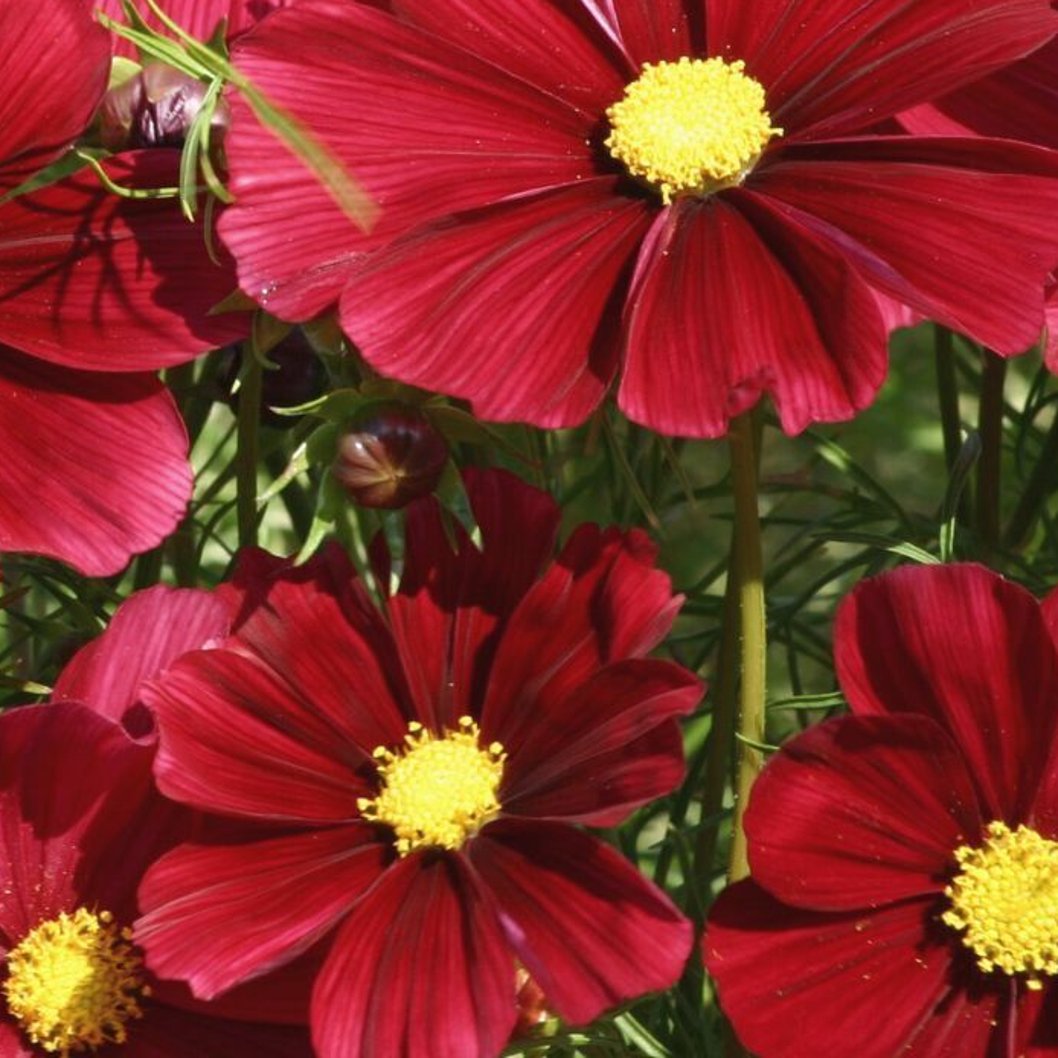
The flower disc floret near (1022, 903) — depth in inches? 13 in
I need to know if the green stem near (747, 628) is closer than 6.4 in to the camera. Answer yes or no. No
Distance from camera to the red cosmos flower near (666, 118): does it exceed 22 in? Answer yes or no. No
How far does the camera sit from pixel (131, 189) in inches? 14 in
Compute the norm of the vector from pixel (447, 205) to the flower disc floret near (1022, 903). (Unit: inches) 3 in
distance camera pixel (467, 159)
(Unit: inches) 14 in
